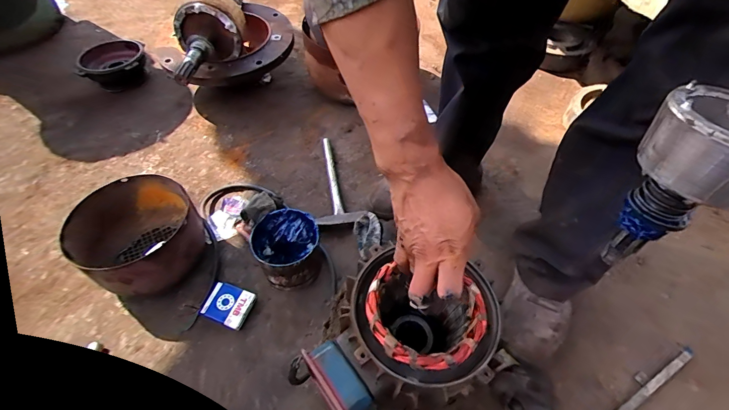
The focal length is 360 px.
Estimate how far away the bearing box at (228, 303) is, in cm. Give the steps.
Edges: (208, 295), (248, 314)
Actual size ≈ 8.0 cm
Apparent size = √((248 − 208)² + (314 − 295)²) = 44 px
Depth = focal length × actual size / apparent size = 360 × 8.0 / 44 = 65.5 cm
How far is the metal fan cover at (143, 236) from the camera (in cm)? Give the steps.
Edges: (59, 235), (208, 236)
Actual size ≈ 28.1 cm
Apparent size = √((208 − 59)² + (236 − 235)²) = 149 px
Depth = focal length × actual size / apparent size = 360 × 28.1 / 149 = 67.9 cm
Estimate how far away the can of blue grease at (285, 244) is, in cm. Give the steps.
Edges: (285, 207), (285, 289)
Actual size ≈ 15.5 cm
Apparent size = 289 − 207 = 82 px
Depth = focal length × actual size / apparent size = 360 × 15.5 / 82 = 68.0 cm
